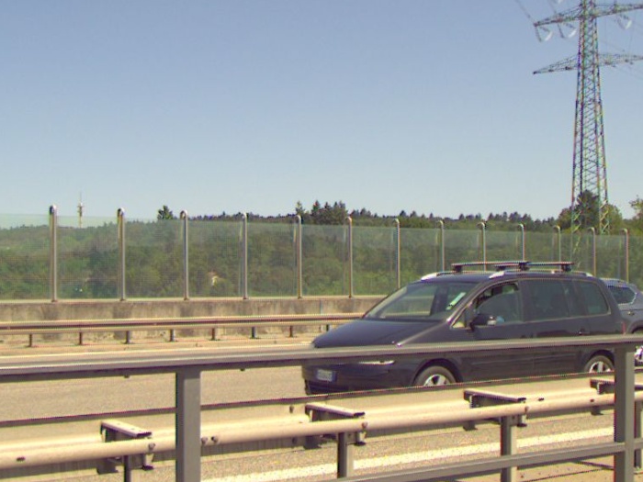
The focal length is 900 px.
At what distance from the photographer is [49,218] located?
23765 millimetres

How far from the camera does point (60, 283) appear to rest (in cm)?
2378

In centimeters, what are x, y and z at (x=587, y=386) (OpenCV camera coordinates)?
(197, 105, 696)

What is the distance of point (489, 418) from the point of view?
6.43 m

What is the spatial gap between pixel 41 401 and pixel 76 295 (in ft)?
44.3

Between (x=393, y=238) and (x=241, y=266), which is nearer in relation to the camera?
(x=241, y=266)

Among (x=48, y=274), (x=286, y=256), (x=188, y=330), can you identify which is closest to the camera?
(x=48, y=274)

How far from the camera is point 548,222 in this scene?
118 ft

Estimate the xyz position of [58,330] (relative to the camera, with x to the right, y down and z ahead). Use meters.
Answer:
(-7.10, 2.30, 23.72)

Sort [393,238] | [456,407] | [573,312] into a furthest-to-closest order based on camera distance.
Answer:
[393,238]
[573,312]
[456,407]

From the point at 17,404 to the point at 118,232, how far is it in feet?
46.9

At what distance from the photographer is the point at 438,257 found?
31988mm

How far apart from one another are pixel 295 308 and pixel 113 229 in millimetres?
5837

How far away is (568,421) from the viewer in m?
9.43

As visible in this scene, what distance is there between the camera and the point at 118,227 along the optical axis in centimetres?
2490

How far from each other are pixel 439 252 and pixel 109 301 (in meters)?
12.6

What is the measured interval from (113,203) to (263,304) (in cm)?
549

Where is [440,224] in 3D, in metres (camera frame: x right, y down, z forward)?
(4.04, -0.53, 31.98)

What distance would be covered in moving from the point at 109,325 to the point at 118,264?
1.65 meters

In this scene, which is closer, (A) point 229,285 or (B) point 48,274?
(B) point 48,274

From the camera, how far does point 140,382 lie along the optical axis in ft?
43.1

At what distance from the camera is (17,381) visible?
13331 mm
